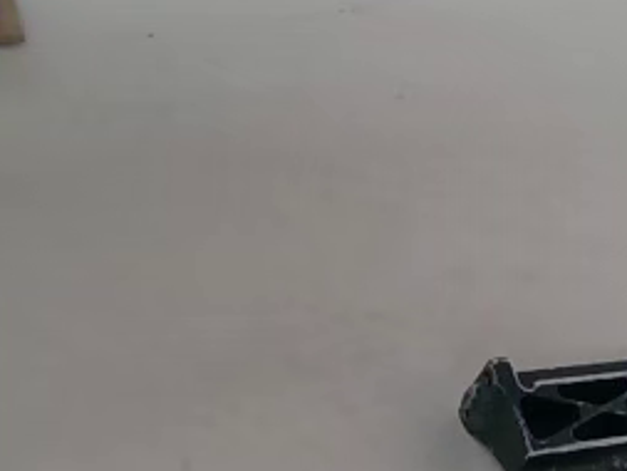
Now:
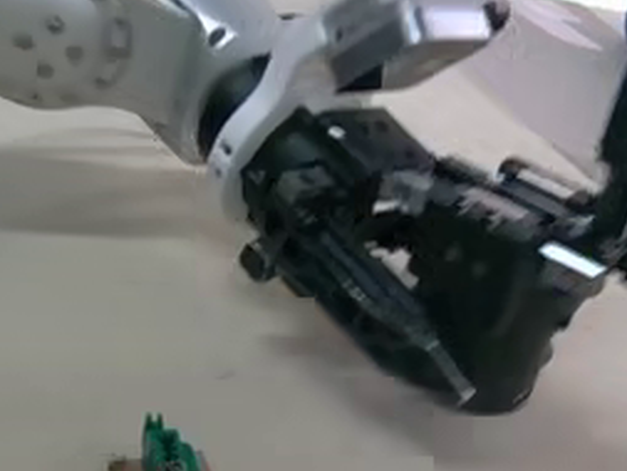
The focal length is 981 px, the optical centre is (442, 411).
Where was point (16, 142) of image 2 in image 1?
out of view
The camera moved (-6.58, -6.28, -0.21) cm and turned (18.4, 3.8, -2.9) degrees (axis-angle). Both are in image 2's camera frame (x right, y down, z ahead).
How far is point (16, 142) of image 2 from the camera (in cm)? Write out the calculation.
Same point in image 1: out of view, so can't triangulate
Depth by eye: about 38.3 cm
